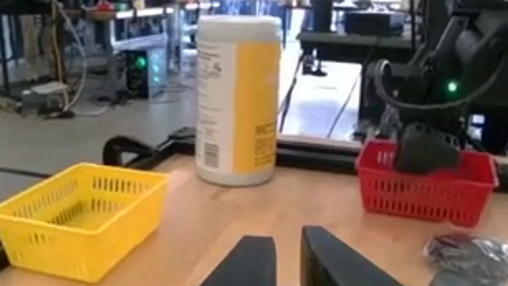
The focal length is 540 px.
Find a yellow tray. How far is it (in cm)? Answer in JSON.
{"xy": [42, 228], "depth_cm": 45.4}
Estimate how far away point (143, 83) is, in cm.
451.3
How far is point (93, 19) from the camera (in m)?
4.203
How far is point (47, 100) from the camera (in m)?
4.199
